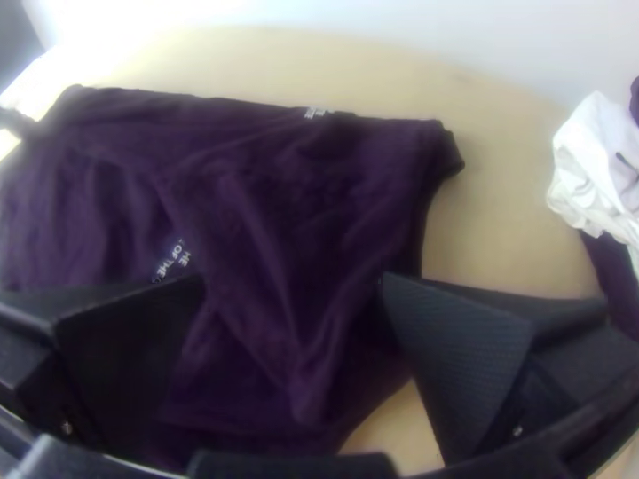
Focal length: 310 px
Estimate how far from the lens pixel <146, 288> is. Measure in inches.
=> Pixel <146, 288> sits about 2.7 inches away.
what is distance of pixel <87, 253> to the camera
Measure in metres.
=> Roughly 0.227 metres from the viewpoint.
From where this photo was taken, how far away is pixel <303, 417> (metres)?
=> Its depth is about 0.148 metres.
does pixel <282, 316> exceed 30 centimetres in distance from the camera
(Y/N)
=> N
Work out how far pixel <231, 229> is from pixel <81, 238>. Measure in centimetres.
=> About 17.9 centimetres, straight-line.
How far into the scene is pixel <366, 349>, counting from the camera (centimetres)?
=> Close to 15.8 centimetres.
